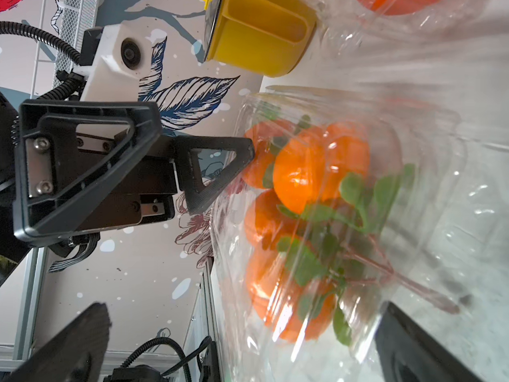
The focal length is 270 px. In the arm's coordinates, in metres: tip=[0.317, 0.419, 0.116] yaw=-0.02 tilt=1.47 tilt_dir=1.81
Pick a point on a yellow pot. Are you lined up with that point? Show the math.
Yellow pot: pixel (260, 22)
Spot straight below the gripper: (459, 351)
Offset right in the image ≈ 0.017 m, ignoring height (the point only appears left of the landing spot because of the viewpoint)
Offset up in the image ≈ 0.265 m
Image right, in the arm's axes = (cos(yaw), sin(yaw)) = (cos(-0.02), sin(-0.02)) = (1.000, -0.020)
Image up, in the arm's axes = (-sin(yaw), cos(yaw)) = (0.020, 1.000)
Move = offset right × image right + offset up × image up = 0.017 × (1.000, -0.020) + 0.265 × (0.020, 1.000) = (0.022, 0.265) m
Target = tip + move = (0.317, 0.419) + (0.022, 0.265) = (0.339, 0.684) m
Distance to move = √(0.022² + 0.265²) = 0.266 m
Lined up (within 0.02 m)? 0.266 ≥ 0.02, so no
